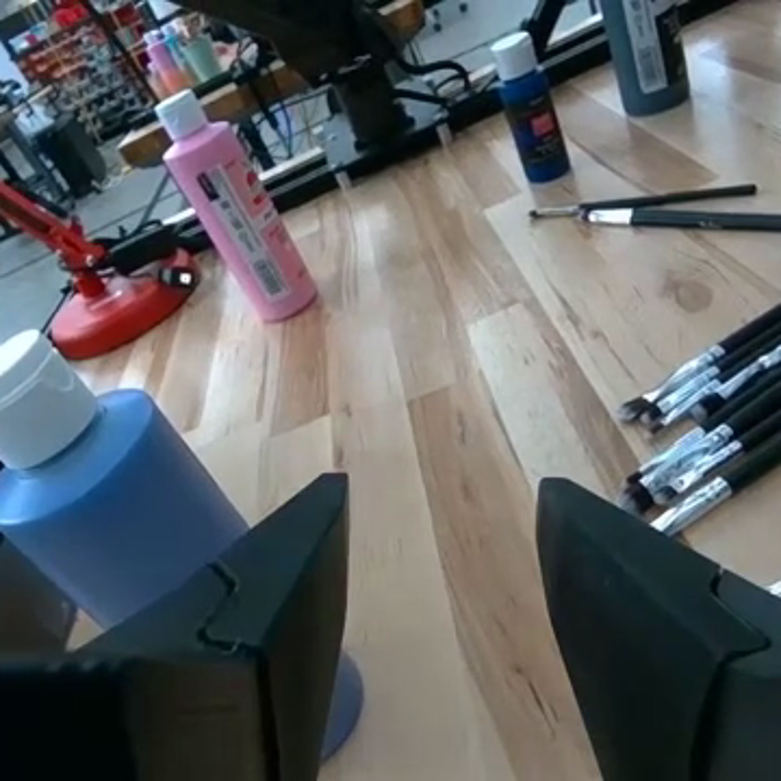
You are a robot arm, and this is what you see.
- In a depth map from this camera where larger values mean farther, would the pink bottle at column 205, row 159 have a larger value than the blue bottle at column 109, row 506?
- Yes.
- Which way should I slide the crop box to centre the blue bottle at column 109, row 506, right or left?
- Left.
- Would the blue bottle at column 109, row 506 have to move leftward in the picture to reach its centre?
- No.
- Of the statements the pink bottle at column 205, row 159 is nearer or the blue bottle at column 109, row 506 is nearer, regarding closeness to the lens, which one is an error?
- The pink bottle is nearer.
